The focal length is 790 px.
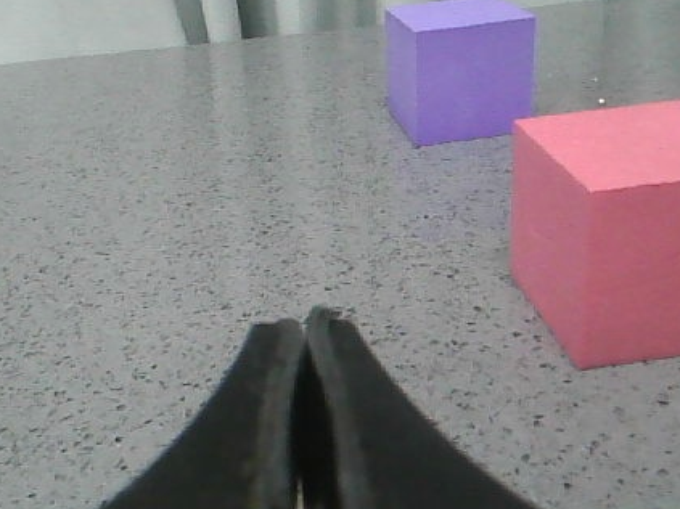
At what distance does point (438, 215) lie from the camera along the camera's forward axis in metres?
0.33

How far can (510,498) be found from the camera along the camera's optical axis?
2.91 inches

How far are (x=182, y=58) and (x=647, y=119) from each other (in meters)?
0.41

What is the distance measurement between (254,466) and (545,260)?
0.629 ft

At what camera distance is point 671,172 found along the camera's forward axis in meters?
0.22

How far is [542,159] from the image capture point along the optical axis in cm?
24.4

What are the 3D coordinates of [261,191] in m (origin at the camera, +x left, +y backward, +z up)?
(0.037, -0.366, 0.029)

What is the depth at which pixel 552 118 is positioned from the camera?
0.863ft

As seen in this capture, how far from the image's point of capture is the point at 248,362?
0.338ft

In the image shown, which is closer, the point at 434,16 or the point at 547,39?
the point at 434,16

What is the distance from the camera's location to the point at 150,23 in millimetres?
610

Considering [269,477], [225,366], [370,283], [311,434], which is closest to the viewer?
[269,477]

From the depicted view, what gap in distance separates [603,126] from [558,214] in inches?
1.51

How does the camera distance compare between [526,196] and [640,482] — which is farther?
[526,196]

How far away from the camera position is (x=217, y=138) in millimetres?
431

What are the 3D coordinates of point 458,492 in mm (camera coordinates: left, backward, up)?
(-11, -74, -21)

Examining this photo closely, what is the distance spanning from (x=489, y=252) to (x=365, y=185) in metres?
0.08

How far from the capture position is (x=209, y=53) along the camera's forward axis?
59.1 centimetres

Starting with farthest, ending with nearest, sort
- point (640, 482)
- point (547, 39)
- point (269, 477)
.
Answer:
point (547, 39), point (640, 482), point (269, 477)

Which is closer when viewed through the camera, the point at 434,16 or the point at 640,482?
the point at 640,482

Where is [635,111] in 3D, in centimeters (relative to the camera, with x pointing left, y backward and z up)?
(-9.7, -26.3, 4.7)

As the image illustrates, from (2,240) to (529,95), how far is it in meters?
0.26

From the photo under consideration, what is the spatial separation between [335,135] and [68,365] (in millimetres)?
212
